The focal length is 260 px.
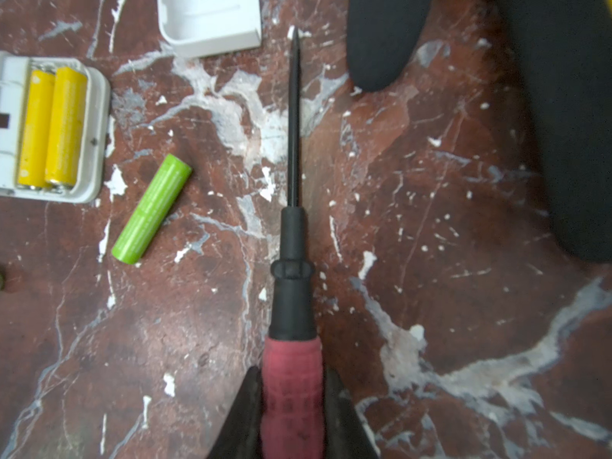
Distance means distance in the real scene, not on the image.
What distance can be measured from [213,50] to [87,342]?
0.125 m

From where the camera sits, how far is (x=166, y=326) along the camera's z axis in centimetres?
10.2

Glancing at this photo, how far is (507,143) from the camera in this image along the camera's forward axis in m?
0.099

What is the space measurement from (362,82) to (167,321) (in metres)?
0.115

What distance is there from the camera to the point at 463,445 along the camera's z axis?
0.096m

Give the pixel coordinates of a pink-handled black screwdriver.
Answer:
(292, 246)

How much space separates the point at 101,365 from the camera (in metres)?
0.103

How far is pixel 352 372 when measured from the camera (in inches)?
3.87

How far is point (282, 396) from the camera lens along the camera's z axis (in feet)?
0.256

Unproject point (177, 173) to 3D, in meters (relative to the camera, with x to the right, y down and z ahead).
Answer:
(-0.050, -0.020, 0.096)

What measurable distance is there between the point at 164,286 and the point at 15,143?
0.259 feet

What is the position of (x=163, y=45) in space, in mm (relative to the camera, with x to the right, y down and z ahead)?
(-61, -74, 107)

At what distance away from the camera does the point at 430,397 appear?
0.317ft

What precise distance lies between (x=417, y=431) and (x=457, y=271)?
5.6 centimetres

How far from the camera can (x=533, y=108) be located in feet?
0.262
